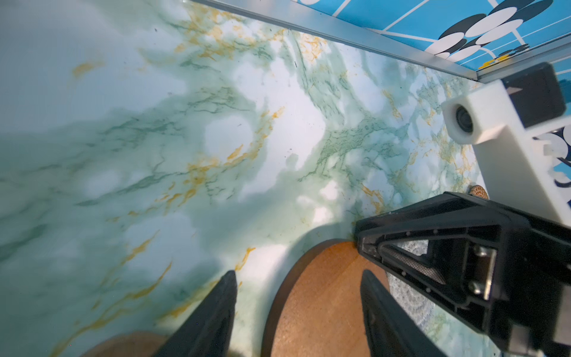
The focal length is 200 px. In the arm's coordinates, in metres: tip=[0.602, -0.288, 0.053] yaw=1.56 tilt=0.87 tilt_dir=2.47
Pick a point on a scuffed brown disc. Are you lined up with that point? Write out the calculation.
Scuffed brown disc: at (314, 324)
Where the gripper would land if lowered straight down: (265, 265)
Error right in the picture ~ 0.029 m
Error up in the picture ~ -0.035 m
Picture right, in the arm's axes = (cos(yaw), sin(yaw)) = (cos(1.56), sin(1.56)) = (0.011, 1.000)
Picture up, in the arm's axes = (-sin(yaw), cos(yaw)) = (-1.000, 0.011)
Move = error right * picture right + error up * picture up = 0.029 * (0.011, 1.000) + (-0.035) * (-1.000, 0.011) = (0.035, 0.029) m
Goal = tip + move = (0.602, -0.288) + (0.035, 0.029) = (0.637, -0.259) m
Distance to move = sqrt(0.035**2 + 0.029**2) = 0.045 m
Lined up (within 0.02 m)? 0.045 >= 0.02, so no
